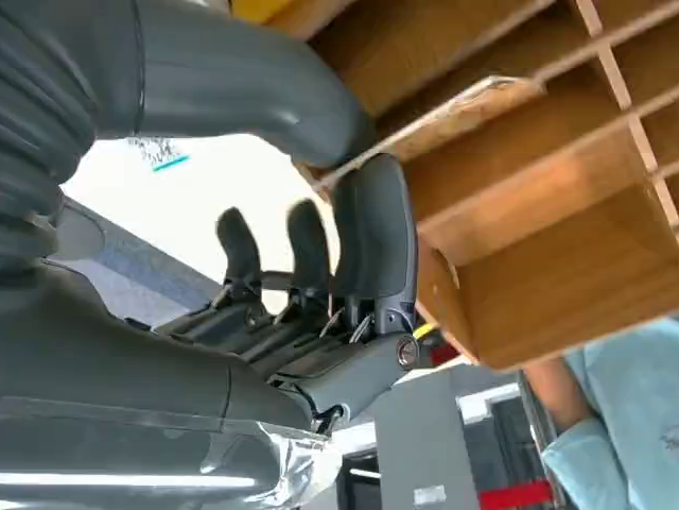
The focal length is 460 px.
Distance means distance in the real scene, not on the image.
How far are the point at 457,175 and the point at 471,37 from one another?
0.051 metres

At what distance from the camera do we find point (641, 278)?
185 millimetres

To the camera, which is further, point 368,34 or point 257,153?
point 257,153

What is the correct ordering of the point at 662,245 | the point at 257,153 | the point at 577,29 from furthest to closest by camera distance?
the point at 257,153
the point at 662,245
the point at 577,29

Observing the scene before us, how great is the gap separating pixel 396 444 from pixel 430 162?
39.89 inches

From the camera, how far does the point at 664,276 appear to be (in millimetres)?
180

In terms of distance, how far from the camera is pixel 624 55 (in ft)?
0.485

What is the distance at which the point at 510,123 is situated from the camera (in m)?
0.168

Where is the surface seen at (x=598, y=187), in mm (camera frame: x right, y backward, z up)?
(122, -208, 32)

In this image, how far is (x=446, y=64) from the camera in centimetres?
14.1

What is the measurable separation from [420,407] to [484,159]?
1044 millimetres

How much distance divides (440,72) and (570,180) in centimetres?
9.9

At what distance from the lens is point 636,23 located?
12.5 centimetres

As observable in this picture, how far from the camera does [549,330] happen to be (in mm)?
201

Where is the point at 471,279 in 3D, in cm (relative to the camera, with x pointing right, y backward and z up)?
(7.1, -24.3, -1.3)

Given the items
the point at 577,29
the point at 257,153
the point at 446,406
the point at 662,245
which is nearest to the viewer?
the point at 577,29

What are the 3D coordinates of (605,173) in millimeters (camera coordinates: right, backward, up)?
(122, -202, 37)

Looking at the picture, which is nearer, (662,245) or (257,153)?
(662,245)

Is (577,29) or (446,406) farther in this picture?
(446,406)

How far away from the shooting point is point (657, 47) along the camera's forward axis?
141 mm

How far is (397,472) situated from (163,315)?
4.337 feet

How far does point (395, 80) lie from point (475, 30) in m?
0.029

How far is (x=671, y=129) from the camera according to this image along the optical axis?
150 mm
